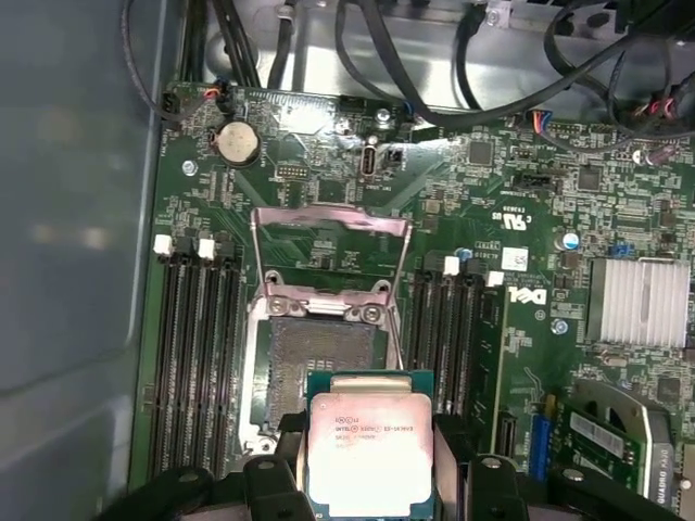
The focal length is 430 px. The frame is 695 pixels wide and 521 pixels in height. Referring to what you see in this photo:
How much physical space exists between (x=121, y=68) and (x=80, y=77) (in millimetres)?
30

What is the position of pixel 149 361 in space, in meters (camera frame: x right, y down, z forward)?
(-0.099, 0.048, 0.214)

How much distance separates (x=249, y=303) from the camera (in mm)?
213

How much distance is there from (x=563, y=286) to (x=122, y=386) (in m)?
0.225

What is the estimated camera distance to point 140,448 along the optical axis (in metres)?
0.214

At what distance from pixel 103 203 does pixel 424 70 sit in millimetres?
174

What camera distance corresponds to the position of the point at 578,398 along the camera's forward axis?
7.60 inches

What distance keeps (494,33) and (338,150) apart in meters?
0.112

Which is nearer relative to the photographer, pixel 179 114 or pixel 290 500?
pixel 290 500

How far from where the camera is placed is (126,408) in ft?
0.690

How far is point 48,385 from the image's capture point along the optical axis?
149 millimetres

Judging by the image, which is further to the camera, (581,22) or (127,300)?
(581,22)

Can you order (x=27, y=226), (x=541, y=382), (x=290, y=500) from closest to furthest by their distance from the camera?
1. (x=290, y=500)
2. (x=27, y=226)
3. (x=541, y=382)

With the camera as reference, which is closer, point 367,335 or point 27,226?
point 27,226

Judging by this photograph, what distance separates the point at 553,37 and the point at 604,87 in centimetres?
3.7

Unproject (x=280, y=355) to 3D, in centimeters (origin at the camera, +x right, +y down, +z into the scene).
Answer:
(-3.3, 4.5, 21.4)

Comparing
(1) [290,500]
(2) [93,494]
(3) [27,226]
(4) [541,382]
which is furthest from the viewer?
(4) [541,382]

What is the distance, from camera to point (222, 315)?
0.215m

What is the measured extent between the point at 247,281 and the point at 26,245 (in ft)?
0.323

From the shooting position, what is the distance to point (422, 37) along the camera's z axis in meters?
0.234

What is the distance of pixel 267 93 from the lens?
0.716 ft

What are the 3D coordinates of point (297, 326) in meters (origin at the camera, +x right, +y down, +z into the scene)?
(-0.025, 0.030, 0.213)

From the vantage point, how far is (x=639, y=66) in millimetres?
233
